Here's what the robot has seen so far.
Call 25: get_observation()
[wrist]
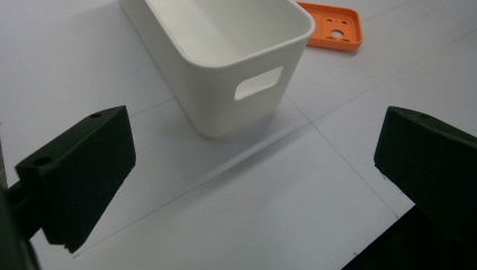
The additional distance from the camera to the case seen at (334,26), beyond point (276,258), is 15cm.
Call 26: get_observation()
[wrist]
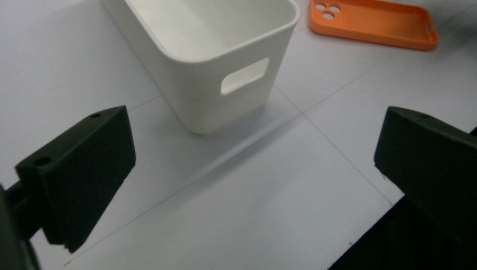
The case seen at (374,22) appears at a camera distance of 31cm.
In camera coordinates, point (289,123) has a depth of 23cm.
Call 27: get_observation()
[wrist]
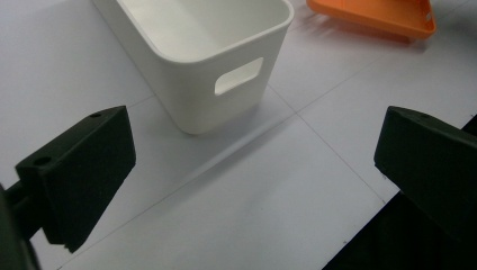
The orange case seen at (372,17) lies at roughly 28cm from the camera.
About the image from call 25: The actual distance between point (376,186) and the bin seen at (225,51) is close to 21cm.
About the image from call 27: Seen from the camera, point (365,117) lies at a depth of 24cm.
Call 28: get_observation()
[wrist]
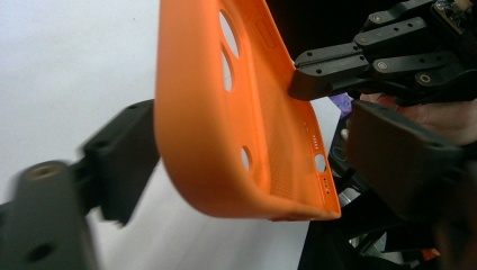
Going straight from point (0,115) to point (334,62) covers 22cm.
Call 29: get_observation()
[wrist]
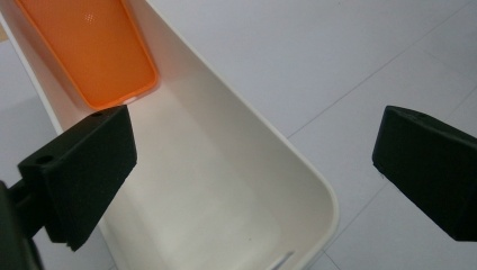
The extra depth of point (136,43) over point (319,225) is 11cm.
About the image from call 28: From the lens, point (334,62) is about 13cm away.
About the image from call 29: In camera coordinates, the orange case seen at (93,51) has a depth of 22cm.
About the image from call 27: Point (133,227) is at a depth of 17cm.
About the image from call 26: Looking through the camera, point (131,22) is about 18cm away.
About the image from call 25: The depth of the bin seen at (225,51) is 28cm.
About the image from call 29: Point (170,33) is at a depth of 18cm.
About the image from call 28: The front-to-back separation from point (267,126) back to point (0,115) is 6cm.
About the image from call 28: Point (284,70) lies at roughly 13cm from the camera.
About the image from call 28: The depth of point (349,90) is 14cm.
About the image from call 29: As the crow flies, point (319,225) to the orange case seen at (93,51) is 24cm.
